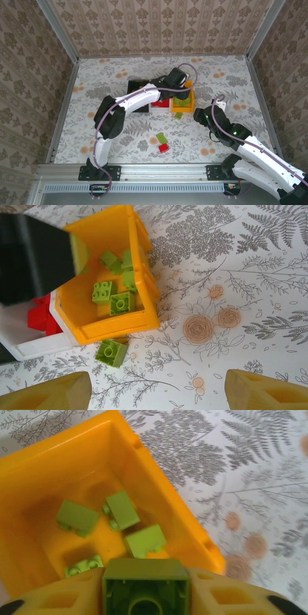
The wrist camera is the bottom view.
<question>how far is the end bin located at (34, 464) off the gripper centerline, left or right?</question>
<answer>0.073 m to the left.</answer>
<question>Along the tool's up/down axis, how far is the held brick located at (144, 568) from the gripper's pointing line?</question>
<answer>0.012 m up.</answer>
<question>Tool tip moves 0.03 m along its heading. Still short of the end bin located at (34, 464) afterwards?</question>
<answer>Yes.</answer>
